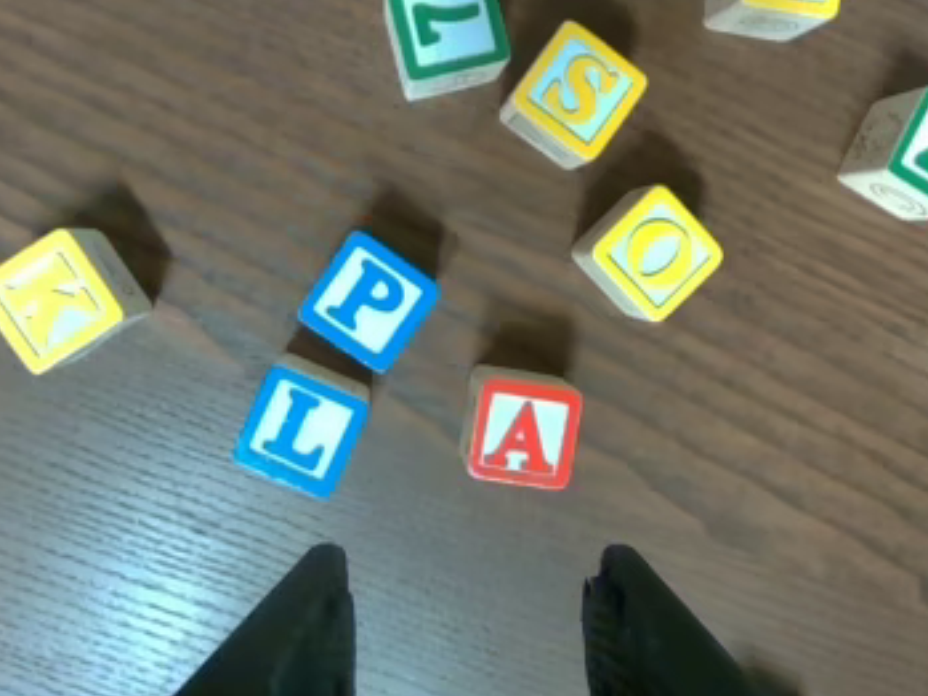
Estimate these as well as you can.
One statement says the yellow-faced cube at pixel (650, 253) is right of the image centre; another says it is left. Which should be rejected, the second or the first?
=> the second
If I flick the yellow-faced cube at pixel (650, 253) sideways toward whichever left-or-right border of the image is farthest, does it go right or left?
=> left
To reach the block at pixel (65, 298) from the image centre, should the gripper move towards or away from the image's right edge?
=> away from
If the block at pixel (65, 298) must end up exactly halfway across the photo, which way does it travel, left or right?
=> right
